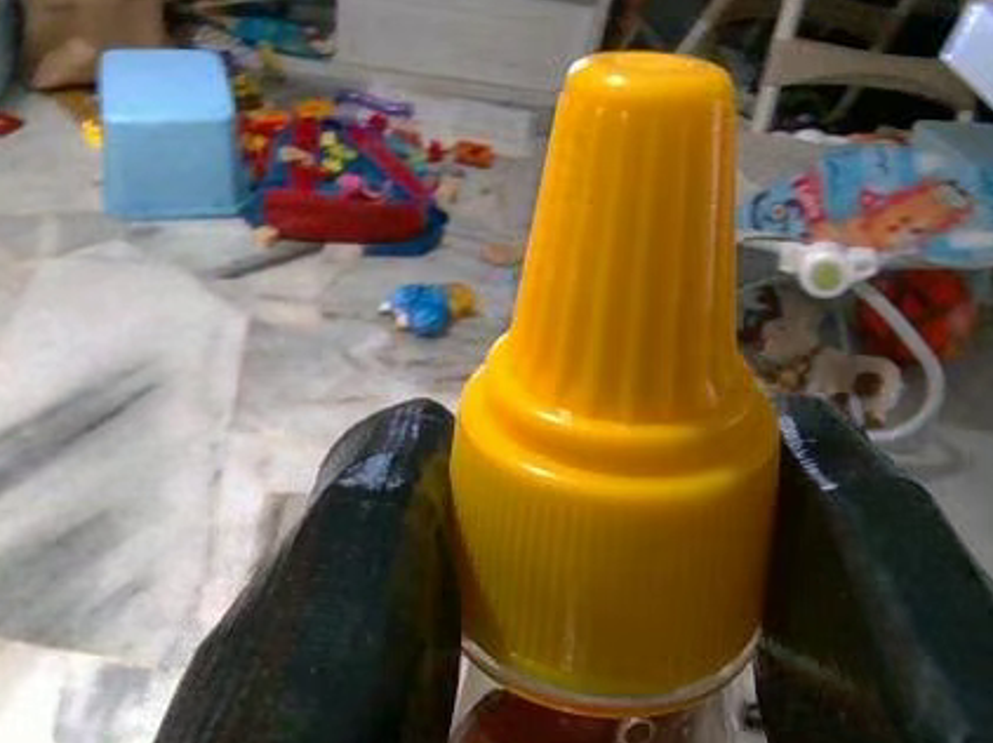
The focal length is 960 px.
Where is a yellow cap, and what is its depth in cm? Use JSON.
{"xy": [615, 464], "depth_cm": 7.1}
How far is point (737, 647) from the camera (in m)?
0.083
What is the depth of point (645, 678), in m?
0.078
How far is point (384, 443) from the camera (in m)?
0.084
